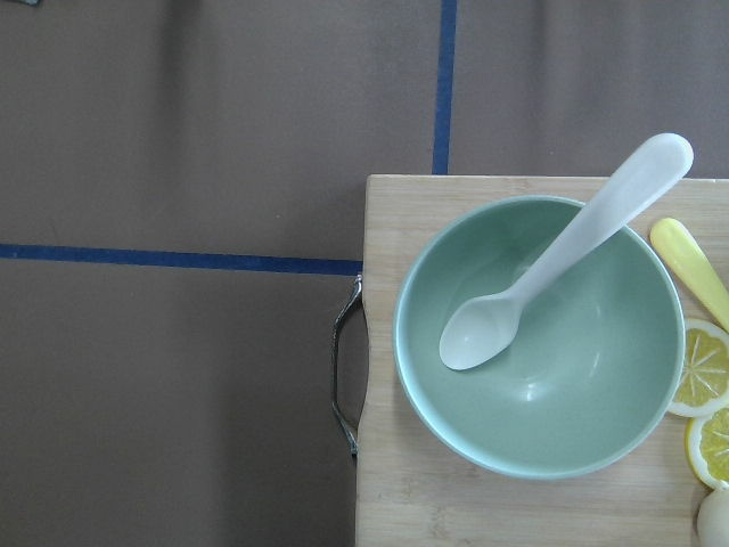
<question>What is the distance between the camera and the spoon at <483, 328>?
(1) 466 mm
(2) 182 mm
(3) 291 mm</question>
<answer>(3) 291 mm</answer>
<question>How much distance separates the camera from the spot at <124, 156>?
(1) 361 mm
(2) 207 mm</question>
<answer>(1) 361 mm</answer>
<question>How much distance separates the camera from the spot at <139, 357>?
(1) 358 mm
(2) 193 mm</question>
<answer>(1) 358 mm</answer>
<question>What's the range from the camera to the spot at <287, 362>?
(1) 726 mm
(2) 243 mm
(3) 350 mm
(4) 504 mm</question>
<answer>(3) 350 mm</answer>
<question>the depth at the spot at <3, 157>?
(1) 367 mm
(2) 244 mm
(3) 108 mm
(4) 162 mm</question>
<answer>(1) 367 mm</answer>
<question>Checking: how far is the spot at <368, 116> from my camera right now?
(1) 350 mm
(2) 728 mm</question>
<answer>(1) 350 mm</answer>
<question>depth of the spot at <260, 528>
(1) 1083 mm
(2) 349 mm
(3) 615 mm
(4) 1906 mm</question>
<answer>(2) 349 mm</answer>
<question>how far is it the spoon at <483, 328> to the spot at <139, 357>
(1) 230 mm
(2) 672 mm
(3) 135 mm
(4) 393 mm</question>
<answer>(1) 230 mm</answer>
